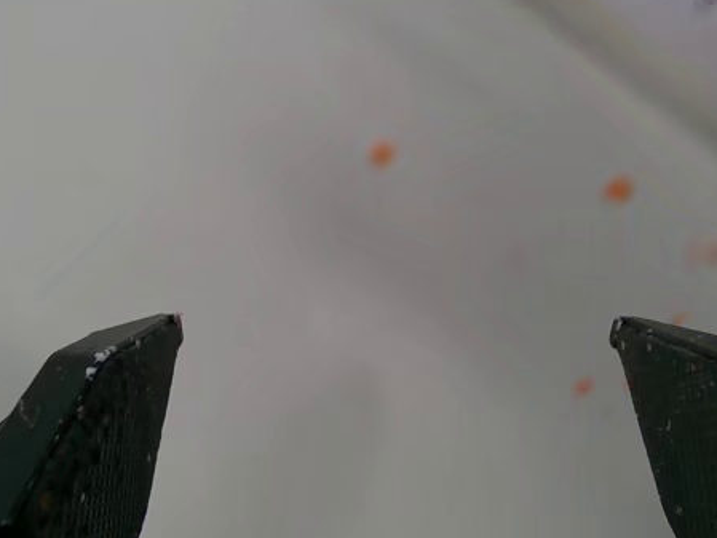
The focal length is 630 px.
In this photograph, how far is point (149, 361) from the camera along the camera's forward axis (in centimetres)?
8.4

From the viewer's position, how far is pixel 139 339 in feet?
0.267

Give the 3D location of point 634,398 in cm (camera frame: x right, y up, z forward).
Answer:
(4.3, -2.0, 9.9)

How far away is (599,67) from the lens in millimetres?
166

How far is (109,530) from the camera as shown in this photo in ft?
0.235

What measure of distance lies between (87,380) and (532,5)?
0.497ft

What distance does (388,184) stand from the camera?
15.3 centimetres

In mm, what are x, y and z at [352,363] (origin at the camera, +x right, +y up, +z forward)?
(-1, -21, 136)

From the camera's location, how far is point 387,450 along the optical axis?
0.127 meters

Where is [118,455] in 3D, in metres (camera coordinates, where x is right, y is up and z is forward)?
(-0.029, -0.023, 0.074)

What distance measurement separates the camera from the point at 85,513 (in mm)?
66

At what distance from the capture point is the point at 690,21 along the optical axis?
0.169 meters

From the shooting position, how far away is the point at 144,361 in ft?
0.268
